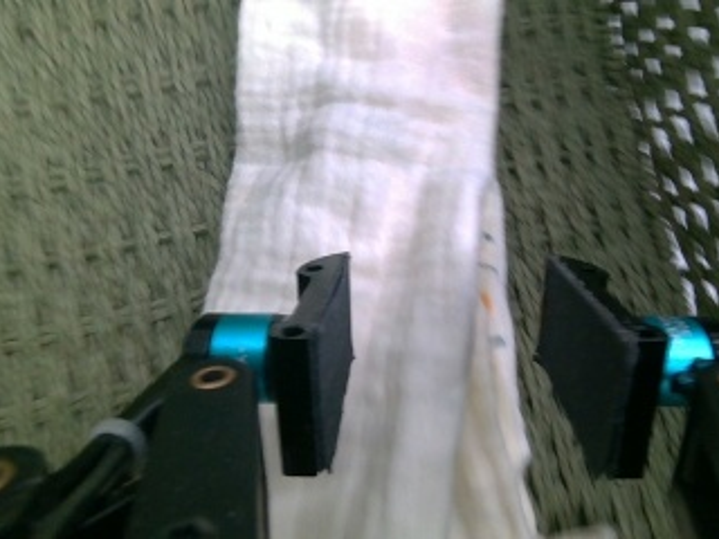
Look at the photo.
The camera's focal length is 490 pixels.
### How much distance separates the camera from point (643, 403)? No need to be exact.
70mm

### Does point (225, 147) fall at a range of less than 310mm from the camera?
yes

### For this image, determine the depth of point (272, 41). No need to be exact.
157mm

### How long would a straight line from point (225, 147) to point (643, 403) be? No need to be exact.
132mm

### What depth would a depth sensor at the camera report for point (239, 171)? No need to be exact.
154mm

### Depth of point (1, 153) from the viewer? No need to be exact.
149mm

### Quick one: depth of point (104, 167)? No need to be exact.
150mm

